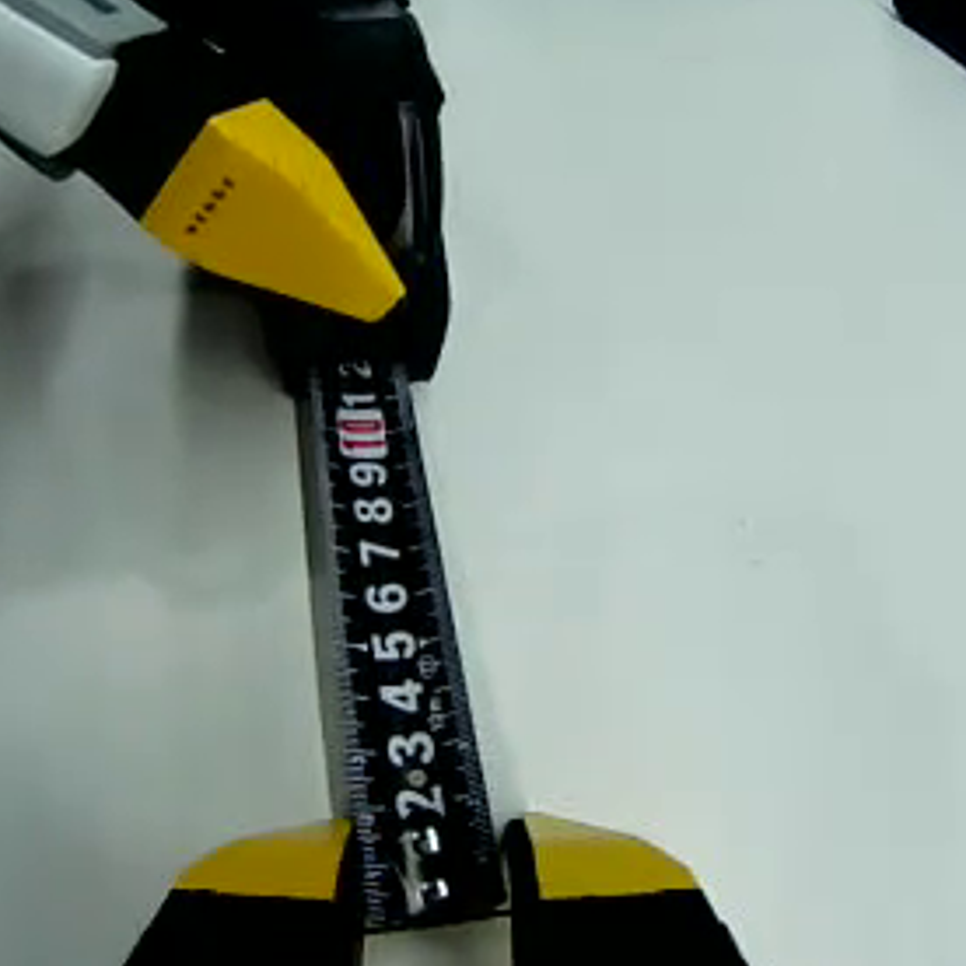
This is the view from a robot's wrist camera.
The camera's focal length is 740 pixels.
Query: With the gripper opened to 50 mm, will the tape measure seen at (397, 701) fit between the fingers?
Result: yes
Query: How far into the scene is the tape measure seen at (397, 701), counting from the camera? I need it in millimetres. Tell me briefly.
Result: Roughly 123 mm from the viewpoint.
